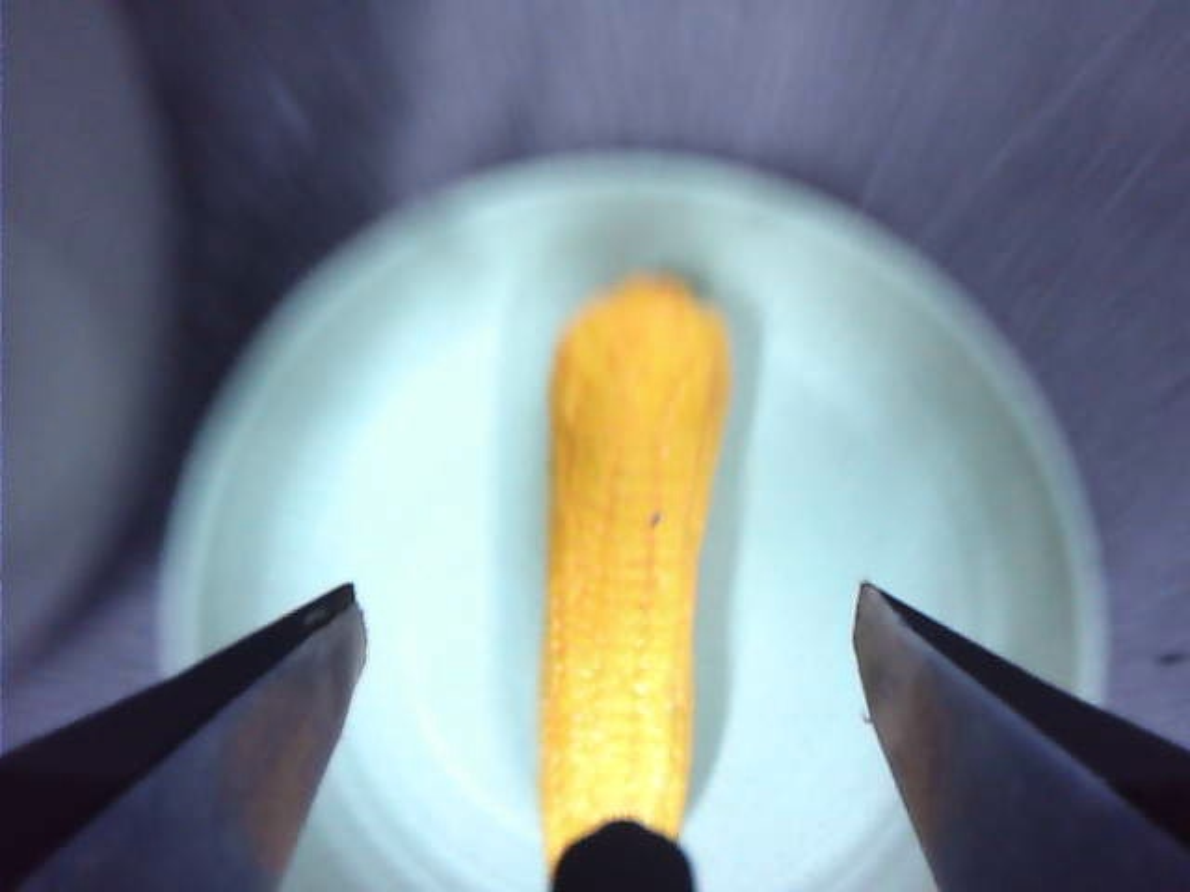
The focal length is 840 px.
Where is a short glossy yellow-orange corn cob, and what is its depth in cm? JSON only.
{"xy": [642, 363], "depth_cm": 17.0}
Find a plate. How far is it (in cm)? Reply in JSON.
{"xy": [369, 454], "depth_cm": 20.5}
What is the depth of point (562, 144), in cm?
21.1
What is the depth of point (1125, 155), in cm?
20.6
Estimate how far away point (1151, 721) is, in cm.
20.5
